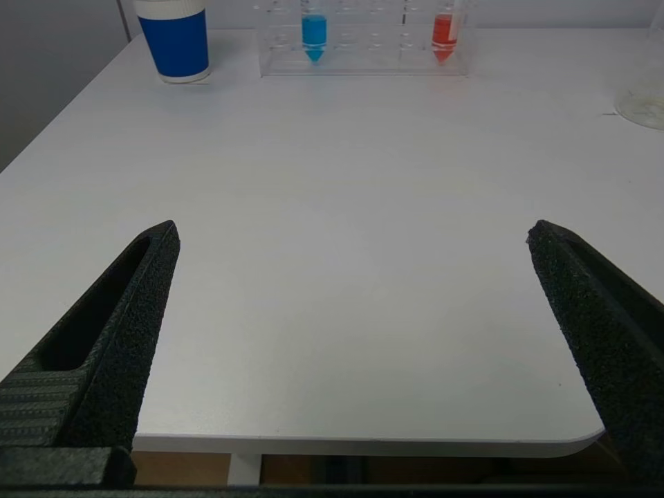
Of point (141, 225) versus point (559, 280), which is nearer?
point (559, 280)

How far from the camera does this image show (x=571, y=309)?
0.101 meters

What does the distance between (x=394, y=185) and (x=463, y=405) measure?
0.190 metres

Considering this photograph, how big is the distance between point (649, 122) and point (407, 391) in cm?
38.5

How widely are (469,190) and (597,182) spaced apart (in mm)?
107

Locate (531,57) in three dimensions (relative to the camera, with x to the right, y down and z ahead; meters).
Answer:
(0.253, -0.243, 0.567)

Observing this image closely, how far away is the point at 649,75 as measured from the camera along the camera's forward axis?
43.0cm

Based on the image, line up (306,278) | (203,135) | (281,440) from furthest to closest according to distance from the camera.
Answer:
(203,135), (306,278), (281,440)

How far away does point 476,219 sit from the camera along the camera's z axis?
0.332 m

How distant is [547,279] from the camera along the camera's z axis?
113 millimetres

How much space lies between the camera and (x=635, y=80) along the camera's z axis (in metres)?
0.444

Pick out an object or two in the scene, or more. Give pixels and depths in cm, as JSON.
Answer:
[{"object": "tabletop", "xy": [324, 207], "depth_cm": 34.3}]

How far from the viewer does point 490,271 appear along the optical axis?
0.294 m

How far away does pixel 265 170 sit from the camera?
38.0 centimetres

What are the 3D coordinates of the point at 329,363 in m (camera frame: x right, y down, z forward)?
(-0.001, 0.062, 0.244)

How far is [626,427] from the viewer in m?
0.082

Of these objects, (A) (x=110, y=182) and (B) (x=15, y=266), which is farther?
(A) (x=110, y=182)

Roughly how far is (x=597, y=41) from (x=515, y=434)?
1.995 feet
